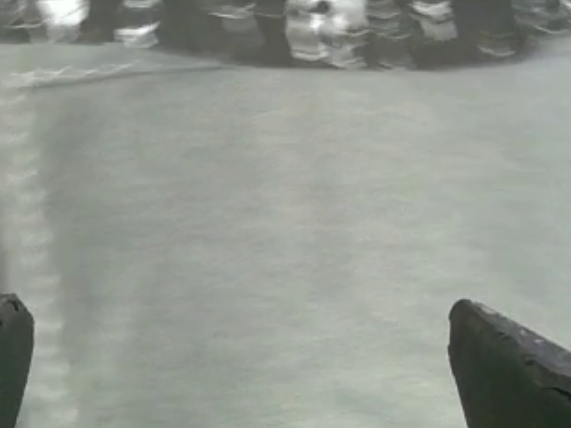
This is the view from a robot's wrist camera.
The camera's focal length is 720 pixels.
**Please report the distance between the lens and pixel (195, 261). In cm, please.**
39.5

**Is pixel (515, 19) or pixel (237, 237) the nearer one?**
pixel (237, 237)

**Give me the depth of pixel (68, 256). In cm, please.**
37.3

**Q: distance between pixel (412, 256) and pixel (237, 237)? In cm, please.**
11.1

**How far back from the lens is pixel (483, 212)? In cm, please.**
46.6

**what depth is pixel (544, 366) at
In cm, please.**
10.9

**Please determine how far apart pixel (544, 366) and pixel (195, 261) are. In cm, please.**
30.0

